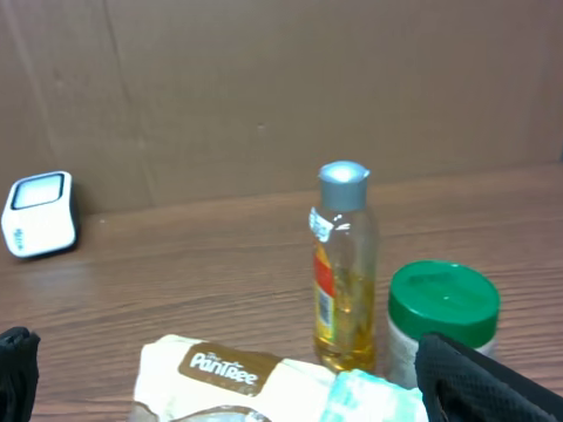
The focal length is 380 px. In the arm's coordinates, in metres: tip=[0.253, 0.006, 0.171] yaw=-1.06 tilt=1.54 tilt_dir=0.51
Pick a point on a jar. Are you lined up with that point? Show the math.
Jar: pixel (442, 311)
Going straight down, the gripper lands: below the image
Gap right in the image ≈ 0.116 m
Gap up in the image ≈ 0.114 m
Image right, in the arm's axes = (cos(yaw), sin(yaw)) = (cos(-1.06), sin(-1.06)) = (0.489, -0.872)
Image up, in the arm's axes = (-sin(yaw), cos(yaw)) = (0.872, 0.489)
Move = gap right * image right + gap up * image up = 0.116 * (0.489, -0.872) + 0.114 * (0.872, 0.489) = (0.156, -0.045) m
Goal = tip + move = (0.253, 0.006) + (0.156, -0.045) = (0.409, -0.039) m
Length of the move = sqrt(0.156^2 + (-0.045)^2) = 0.162 m
Lined up (within 0.02 m)? 0.162 >= 0.02, so no
